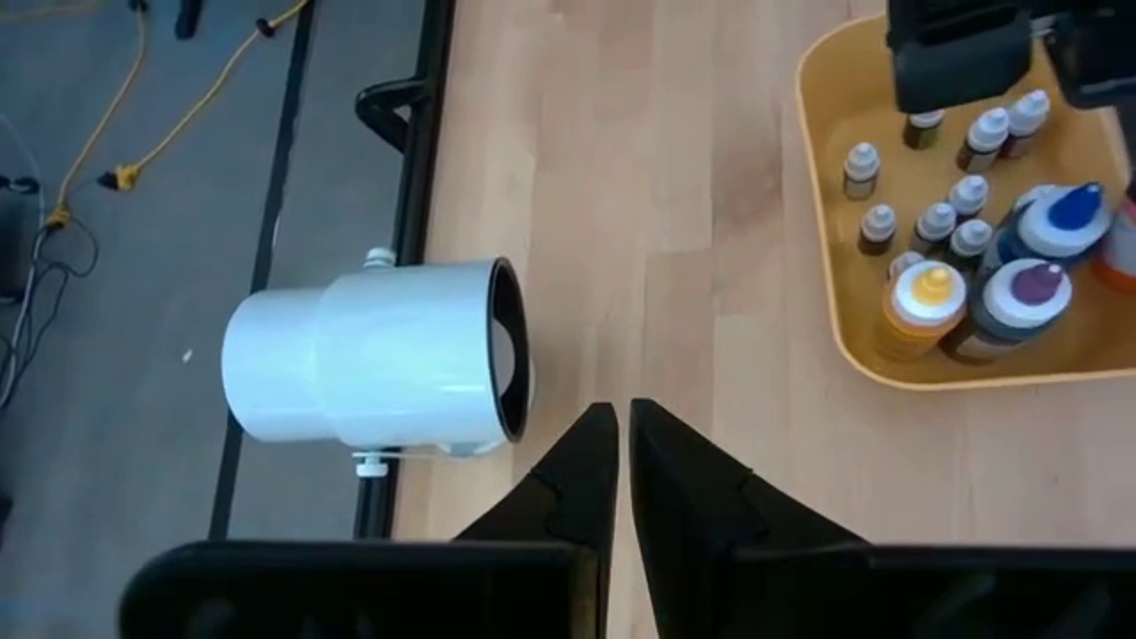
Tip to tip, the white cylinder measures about 174 millimetres.
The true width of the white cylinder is 104 millimetres.
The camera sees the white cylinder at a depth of 290 millimetres.
